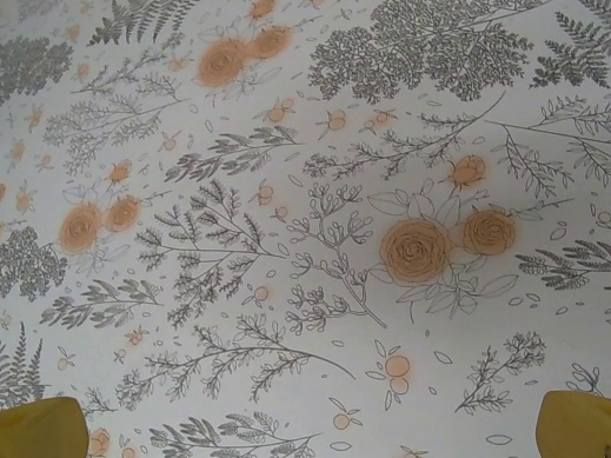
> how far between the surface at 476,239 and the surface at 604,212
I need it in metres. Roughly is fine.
Looks like 0.06 metres.
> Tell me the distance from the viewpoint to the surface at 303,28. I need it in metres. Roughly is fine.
It's roughly 0.35 metres from the lens.
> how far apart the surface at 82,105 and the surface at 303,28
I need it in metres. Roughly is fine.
approx 0.21 metres
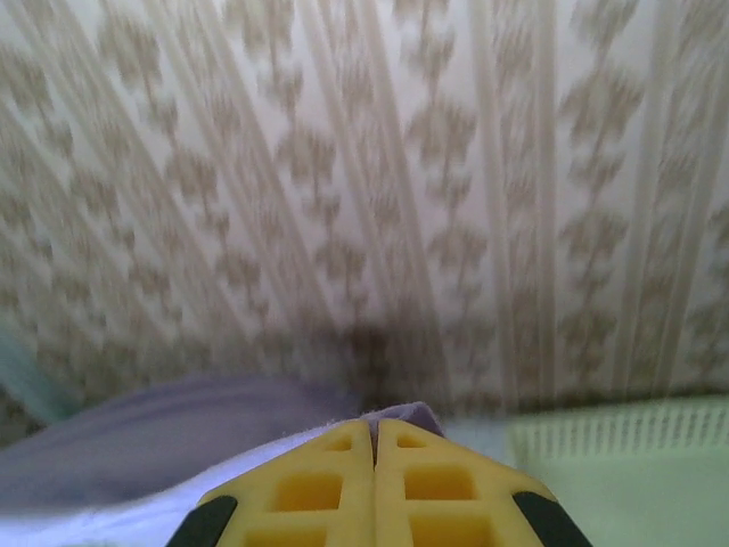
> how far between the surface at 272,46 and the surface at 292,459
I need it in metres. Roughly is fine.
Looks like 0.41 metres.
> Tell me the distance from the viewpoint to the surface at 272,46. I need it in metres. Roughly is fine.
It's roughly 0.40 metres from the lens.
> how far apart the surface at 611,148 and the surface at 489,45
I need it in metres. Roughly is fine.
approx 0.15 metres
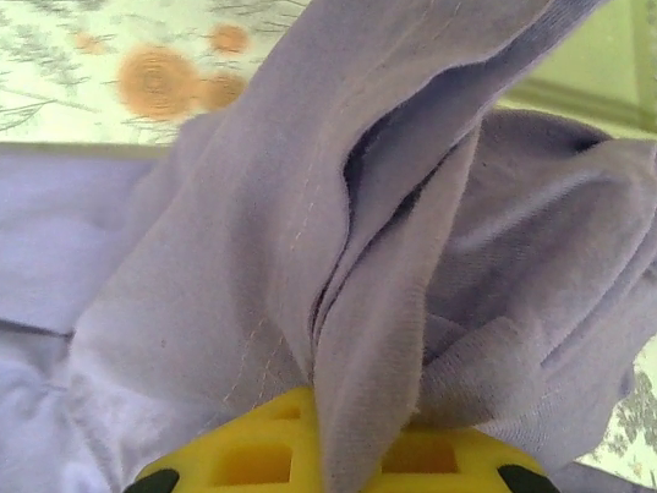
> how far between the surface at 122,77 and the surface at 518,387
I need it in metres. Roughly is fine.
Looks like 0.27 metres.
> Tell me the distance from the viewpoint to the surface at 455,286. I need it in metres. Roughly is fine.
It's roughly 0.09 metres from the lens.
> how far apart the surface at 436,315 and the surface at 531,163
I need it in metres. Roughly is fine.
approx 0.04 metres
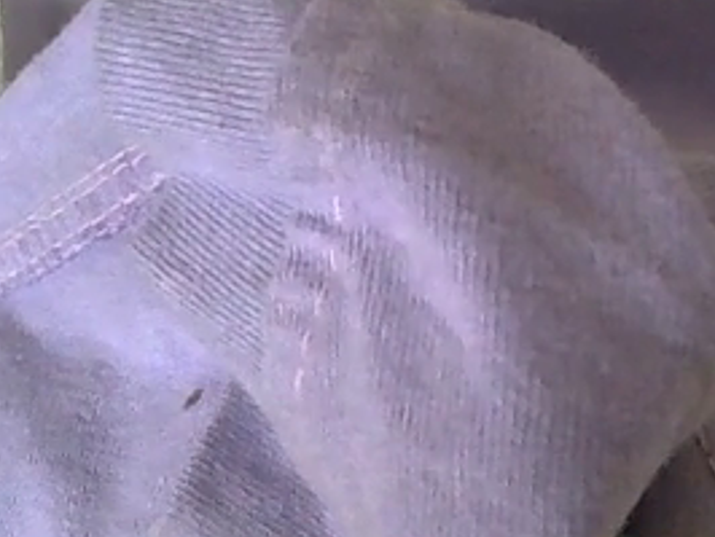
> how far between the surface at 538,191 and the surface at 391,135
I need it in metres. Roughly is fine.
Looks like 0.01 metres.
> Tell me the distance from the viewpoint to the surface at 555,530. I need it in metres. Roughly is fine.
It's roughly 0.07 metres from the lens.
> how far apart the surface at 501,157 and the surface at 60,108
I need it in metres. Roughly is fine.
approx 0.06 metres
